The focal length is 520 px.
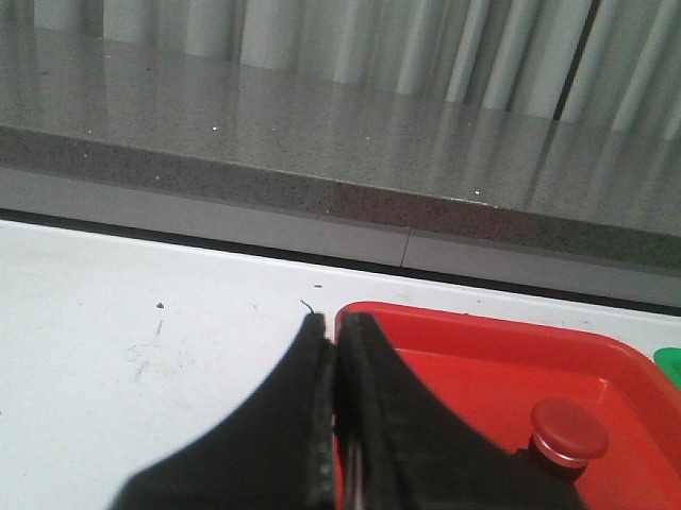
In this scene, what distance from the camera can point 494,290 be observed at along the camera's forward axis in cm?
57.2

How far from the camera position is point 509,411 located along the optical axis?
387 mm

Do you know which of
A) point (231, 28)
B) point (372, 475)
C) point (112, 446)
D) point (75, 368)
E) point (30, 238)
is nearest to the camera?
point (372, 475)

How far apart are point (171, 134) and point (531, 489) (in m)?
0.553

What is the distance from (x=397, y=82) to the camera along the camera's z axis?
1147mm

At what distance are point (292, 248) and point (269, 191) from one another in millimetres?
68

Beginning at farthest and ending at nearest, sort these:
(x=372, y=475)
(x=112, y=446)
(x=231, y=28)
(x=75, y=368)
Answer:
(x=231, y=28), (x=75, y=368), (x=112, y=446), (x=372, y=475)

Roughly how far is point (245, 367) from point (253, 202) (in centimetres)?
19.0

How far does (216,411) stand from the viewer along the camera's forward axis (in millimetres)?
341

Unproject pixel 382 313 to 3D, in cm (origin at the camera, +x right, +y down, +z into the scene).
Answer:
(3.4, 6.8, 42.7)

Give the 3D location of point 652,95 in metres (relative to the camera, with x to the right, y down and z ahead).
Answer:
(0.701, -0.307, 1.185)

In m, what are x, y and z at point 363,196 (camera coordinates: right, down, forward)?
(0.022, -0.035, 0.519)

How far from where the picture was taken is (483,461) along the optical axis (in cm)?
6.5

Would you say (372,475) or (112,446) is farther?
(112,446)

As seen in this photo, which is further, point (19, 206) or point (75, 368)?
point (19, 206)

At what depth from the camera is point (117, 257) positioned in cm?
49.4

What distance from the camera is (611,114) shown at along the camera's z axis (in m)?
1.195

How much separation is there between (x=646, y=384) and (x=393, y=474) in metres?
0.422

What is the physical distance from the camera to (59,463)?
11.35 inches

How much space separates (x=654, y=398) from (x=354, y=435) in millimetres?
396

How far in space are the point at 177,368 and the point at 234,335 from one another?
57 millimetres

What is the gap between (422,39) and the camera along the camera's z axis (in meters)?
1.106

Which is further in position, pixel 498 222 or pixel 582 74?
pixel 582 74
